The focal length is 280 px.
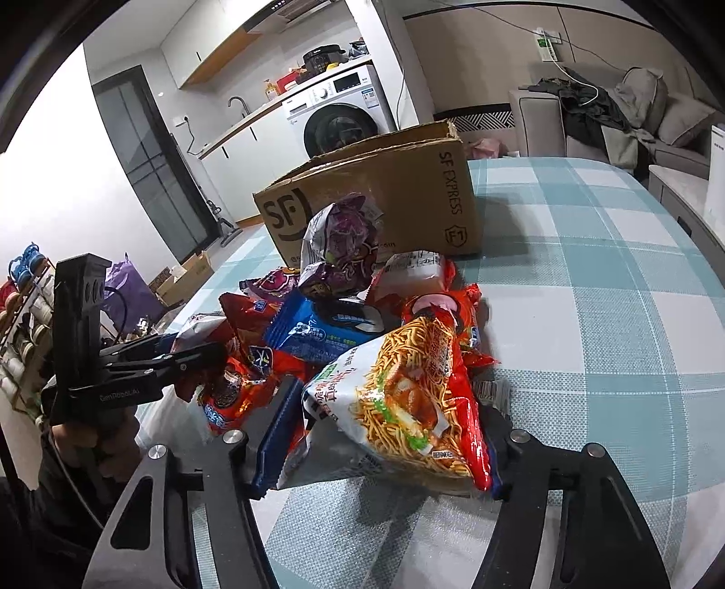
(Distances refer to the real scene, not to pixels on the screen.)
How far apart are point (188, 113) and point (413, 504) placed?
320.9 cm

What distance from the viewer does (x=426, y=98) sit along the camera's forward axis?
1447mm

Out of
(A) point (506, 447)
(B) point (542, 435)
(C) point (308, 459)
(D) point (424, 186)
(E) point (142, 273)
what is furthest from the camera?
(E) point (142, 273)

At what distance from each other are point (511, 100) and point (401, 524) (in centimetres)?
165.1

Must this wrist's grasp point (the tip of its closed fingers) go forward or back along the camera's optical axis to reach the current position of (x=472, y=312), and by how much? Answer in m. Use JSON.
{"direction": "forward", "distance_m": 0.041}

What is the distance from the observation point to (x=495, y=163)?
42.5cm

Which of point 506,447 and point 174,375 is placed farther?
point 174,375

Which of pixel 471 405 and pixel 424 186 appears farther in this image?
pixel 424 186

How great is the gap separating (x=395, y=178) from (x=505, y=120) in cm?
199.6

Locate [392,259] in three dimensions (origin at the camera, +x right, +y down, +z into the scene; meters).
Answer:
(0.015, -0.046, 0.236)

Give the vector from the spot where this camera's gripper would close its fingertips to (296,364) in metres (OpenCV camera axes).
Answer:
(-0.053, -0.002, 0.047)

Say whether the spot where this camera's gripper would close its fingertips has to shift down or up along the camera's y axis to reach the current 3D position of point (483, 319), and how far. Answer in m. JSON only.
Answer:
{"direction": "up", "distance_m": 0.032}

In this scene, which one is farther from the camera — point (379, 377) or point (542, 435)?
point (542, 435)

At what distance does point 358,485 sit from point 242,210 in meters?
2.83

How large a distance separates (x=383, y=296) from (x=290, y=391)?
12.6cm

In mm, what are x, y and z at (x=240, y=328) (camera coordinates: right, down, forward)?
(-94, 11, 177)

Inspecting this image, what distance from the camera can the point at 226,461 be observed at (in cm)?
6.1

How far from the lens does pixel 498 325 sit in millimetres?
184

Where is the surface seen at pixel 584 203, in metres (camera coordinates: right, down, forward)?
(0.265, -0.138, 0.257)

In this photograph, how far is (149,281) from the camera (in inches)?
51.66

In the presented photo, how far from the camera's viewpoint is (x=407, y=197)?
0.704 feet

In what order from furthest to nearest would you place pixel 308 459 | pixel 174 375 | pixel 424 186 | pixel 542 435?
pixel 424 186, pixel 174 375, pixel 542 435, pixel 308 459

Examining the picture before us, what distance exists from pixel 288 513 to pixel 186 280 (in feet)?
4.78

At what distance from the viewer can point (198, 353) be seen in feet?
0.60

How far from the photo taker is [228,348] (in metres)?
0.20

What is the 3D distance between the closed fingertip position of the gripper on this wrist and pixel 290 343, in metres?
0.06

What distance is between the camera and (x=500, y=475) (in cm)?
6.2
